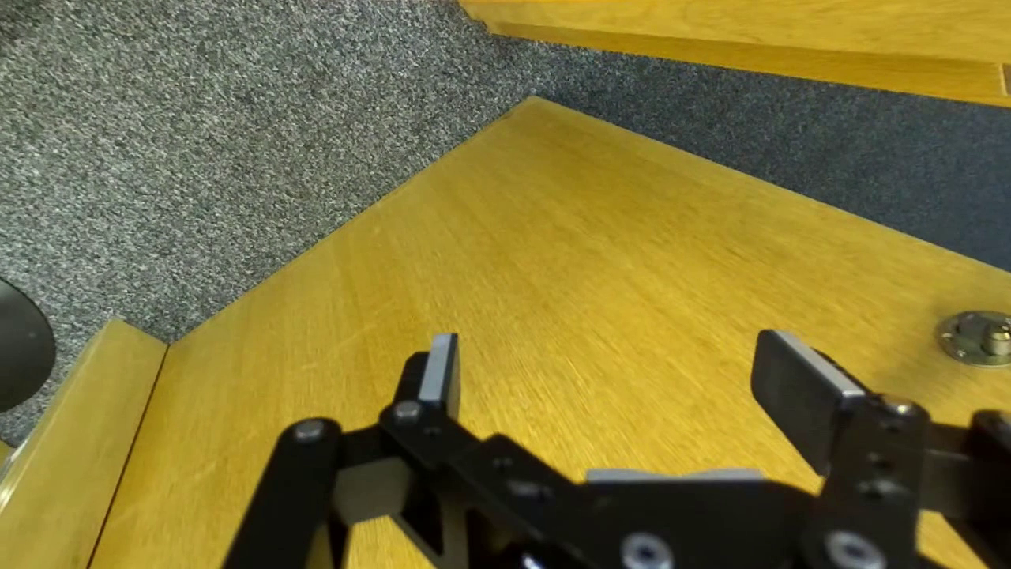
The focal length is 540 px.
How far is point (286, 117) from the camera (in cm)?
100.5
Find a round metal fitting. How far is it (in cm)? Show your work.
Position in the image: (979, 339)
Endpoints: (973, 310), (973, 365)
Apparent size = 365 - 310 = 55 px
Physical size: about 3.6 cm
Depth = focal length * physical size / apparent size = 540 * 3.6 / 55 = 35.3 cm
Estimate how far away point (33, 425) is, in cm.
110.8
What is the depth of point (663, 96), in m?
1.237
